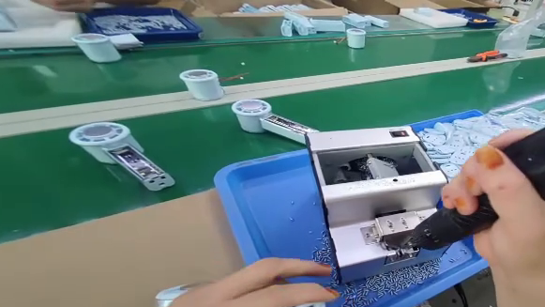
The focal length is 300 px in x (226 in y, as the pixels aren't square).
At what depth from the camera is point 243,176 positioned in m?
0.497

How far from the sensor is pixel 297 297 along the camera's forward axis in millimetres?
220

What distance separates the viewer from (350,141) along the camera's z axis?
1.081 ft

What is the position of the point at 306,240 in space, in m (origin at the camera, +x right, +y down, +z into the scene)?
(0.035, 0.143, 0.395)

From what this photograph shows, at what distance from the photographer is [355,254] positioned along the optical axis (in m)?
0.285

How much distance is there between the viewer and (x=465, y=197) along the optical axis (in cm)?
14.8

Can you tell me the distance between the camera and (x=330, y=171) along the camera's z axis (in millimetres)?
357

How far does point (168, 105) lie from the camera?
0.680m

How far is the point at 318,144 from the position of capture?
13.18 inches

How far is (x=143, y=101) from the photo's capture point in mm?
695
